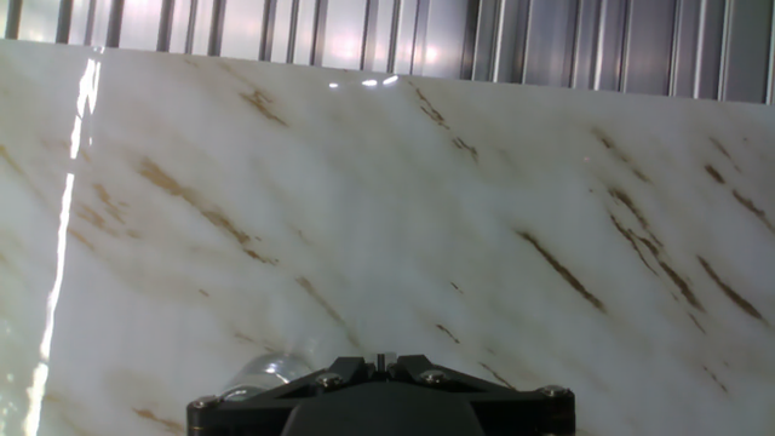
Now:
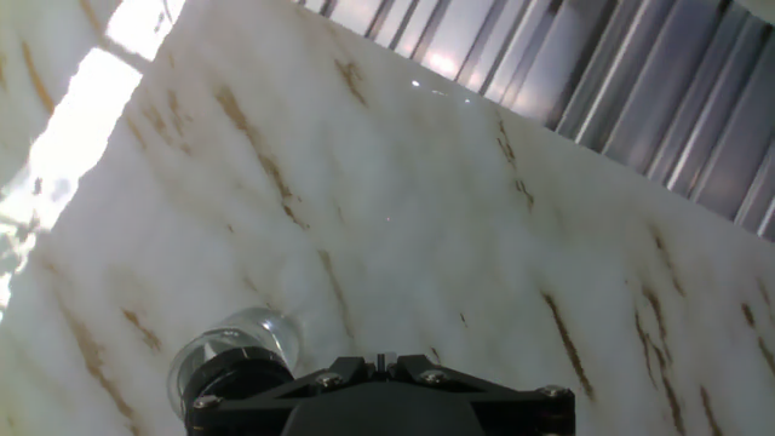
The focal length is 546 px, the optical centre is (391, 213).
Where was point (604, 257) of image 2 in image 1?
[562, 176]
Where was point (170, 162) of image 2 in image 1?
[122, 253]
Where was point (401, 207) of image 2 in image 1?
[356, 206]
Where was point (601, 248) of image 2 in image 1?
[556, 169]
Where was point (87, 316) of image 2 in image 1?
[104, 428]
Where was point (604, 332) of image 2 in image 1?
[590, 245]
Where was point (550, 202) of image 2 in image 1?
[492, 146]
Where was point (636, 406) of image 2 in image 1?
[646, 301]
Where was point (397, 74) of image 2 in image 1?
[304, 83]
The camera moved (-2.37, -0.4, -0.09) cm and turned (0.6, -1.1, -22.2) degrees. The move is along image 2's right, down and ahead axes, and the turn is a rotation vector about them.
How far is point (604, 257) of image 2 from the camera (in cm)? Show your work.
Match in image 1: (562, 176)
Lens distortion: small
Corrected for the turn = (562, 176) rotated by (-0.6, 1.1, 22.2) degrees = (574, 251)
Parallax in x = 574 − 604 = -30 px
Pixels from centre = 574 − 391 = 183 px
Depth = (focal length × move right − pixels from centre × move ahead) ÷ parallax = (546 × (-2.37) − 183 × (-0.09)) ÷ (-30) = (-1294.02 − (-16.47)) ÷ (-30) = -1277.55 ÷ (-30) = 42.6 cm
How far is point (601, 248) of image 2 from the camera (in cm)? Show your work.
Match in image 1: (556, 169)
Lens distortion: small
Corrected for the turn = (556, 169) rotated by (-0.6, 1.1, 22.2) degrees = (571, 242)
Parallax in x = 571 − 601 = -30 px
Pixels from centre = 571 − 391 = 180 px
Depth = (focal length × move right − pixels from centre × move ahead) ÷ parallax = (546 × (-2.37) − 180 × (-0.09)) ÷ (-30) = (-1294.02 − (-16.2)) ÷ (-30) = -1277.82 ÷ (-30) = 42.6 cm
